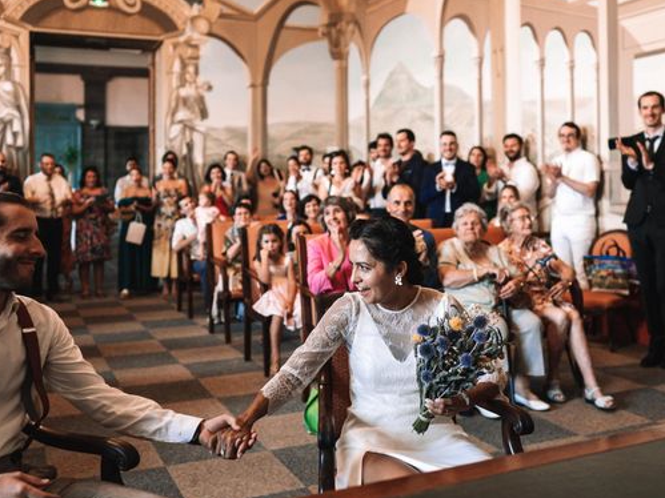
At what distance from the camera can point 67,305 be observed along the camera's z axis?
8.41m

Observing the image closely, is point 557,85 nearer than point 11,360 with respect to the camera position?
No

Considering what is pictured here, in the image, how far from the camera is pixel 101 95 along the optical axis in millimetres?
14945

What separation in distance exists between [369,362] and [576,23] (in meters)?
5.66

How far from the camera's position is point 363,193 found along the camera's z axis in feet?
23.9

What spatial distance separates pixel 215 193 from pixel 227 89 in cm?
243

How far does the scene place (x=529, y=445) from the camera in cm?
359

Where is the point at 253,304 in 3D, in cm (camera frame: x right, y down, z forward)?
(-59, 41, 555)

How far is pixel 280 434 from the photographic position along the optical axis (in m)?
3.87

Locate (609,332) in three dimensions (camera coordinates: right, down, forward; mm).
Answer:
(2179, 655, 5871)

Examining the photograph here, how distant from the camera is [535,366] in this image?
14.2 feet

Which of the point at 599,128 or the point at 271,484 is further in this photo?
the point at 599,128

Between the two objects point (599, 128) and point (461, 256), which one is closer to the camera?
point (461, 256)

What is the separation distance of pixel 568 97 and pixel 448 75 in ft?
6.96

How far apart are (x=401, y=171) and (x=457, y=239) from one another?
2.83 meters

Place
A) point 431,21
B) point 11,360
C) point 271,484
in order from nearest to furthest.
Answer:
point 11,360 → point 271,484 → point 431,21

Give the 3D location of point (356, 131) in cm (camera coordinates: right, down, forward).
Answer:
(36, -175, 1110)

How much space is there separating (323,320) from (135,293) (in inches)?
297

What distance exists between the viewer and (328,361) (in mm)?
2358

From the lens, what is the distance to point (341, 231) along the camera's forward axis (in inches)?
182

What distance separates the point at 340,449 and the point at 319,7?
10116 mm

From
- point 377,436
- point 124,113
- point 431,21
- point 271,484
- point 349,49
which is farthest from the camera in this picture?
point 124,113

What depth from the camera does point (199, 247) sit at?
7719mm
